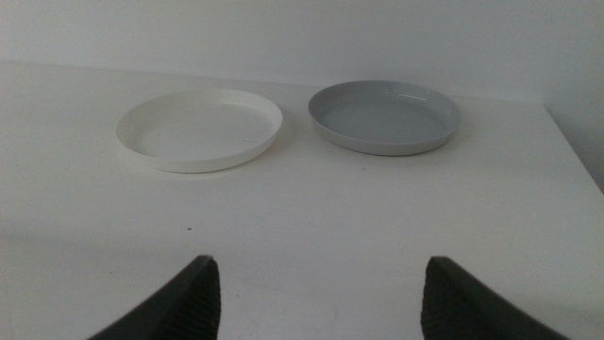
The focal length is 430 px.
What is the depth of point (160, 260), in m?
0.330
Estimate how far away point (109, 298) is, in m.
0.299
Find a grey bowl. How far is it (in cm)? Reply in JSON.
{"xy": [384, 118], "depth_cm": 54.2}
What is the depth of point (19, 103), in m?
0.554
